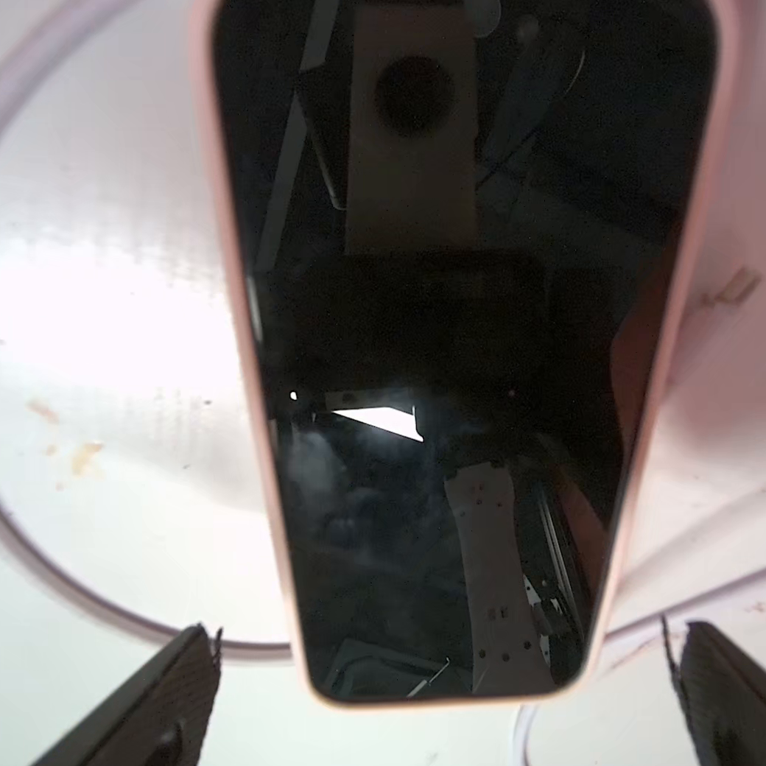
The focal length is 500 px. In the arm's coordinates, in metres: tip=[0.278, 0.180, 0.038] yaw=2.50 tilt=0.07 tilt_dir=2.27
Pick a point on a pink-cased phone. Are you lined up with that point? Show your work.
Pink-cased phone: pixel (453, 322)
Spot straight below the gripper: (436, 569)
Error right in the image ≈ 0.002 m
Error up in the image ≈ 0.055 m
Image right, in the arm's axes = (cos(yaw), sin(yaw)) = (cos(2.50), sin(2.50)) = (-0.801, 0.598)
Image up, in the arm's axes = (-sin(yaw), cos(yaw)) = (-0.598, -0.801)
Move = error right · image right + error up · image up = 0.002 · (-0.801, 0.598) + 0.055 · (-0.598, -0.801) = (-0.034, -0.043) m
Goal = tip + move = (0.278, 0.180) + (-0.034, -0.043) = (0.244, 0.137) m
Distance to move = √((-0.034)² + (-0.043)²) = 0.055 m
Lined up (within 0.02 m)? 0.055 ≥ 0.02, so no
